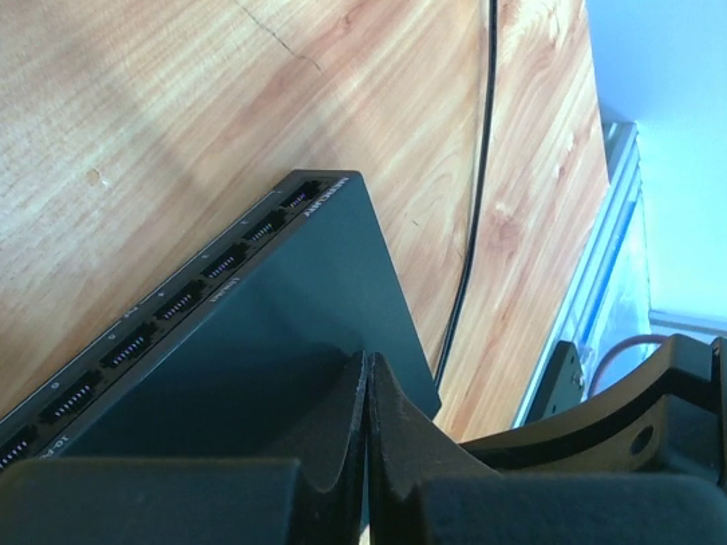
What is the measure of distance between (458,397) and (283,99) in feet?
0.568

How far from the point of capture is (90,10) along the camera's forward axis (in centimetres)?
10.6

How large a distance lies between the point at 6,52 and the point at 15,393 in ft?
0.213

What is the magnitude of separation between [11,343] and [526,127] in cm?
25.2

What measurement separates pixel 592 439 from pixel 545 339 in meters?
0.212

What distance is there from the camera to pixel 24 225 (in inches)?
4.01

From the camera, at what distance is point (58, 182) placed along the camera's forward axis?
0.347 feet

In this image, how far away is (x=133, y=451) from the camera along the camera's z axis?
0.097 metres

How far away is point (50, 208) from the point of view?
0.105 metres

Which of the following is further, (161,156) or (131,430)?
(161,156)

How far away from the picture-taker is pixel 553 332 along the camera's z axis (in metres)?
0.358

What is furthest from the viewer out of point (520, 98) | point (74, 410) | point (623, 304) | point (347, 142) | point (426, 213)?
point (623, 304)

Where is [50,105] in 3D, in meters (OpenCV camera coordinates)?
(-0.061, -0.033, 0.103)

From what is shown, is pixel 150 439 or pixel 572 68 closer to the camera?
pixel 150 439

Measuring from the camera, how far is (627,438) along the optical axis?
0.413ft

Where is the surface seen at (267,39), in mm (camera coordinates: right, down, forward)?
(-26, -62, 141)

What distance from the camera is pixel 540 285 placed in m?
0.328
